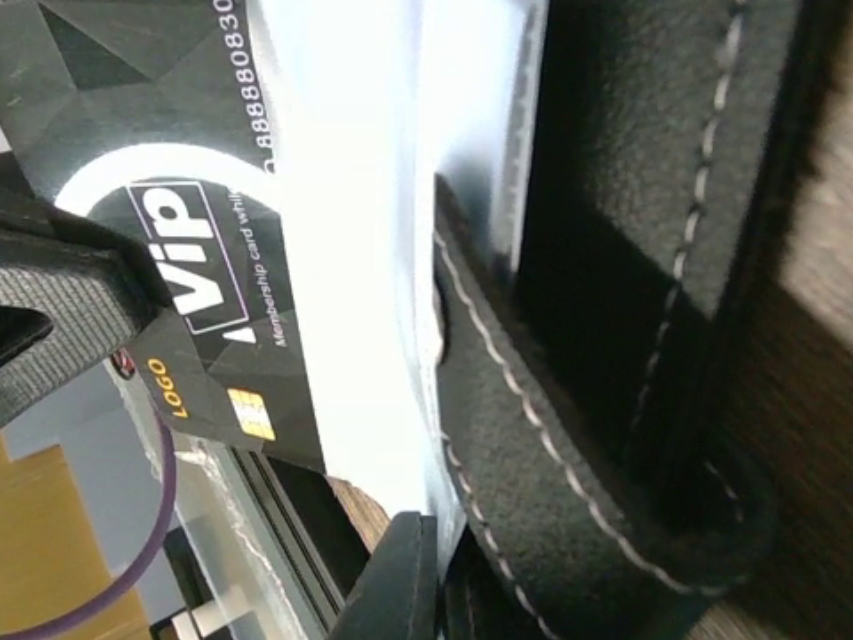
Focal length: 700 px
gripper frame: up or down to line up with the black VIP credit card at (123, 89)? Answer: up
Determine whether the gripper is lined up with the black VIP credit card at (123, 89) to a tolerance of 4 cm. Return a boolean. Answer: false
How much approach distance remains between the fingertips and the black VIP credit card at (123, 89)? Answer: 3.3 cm
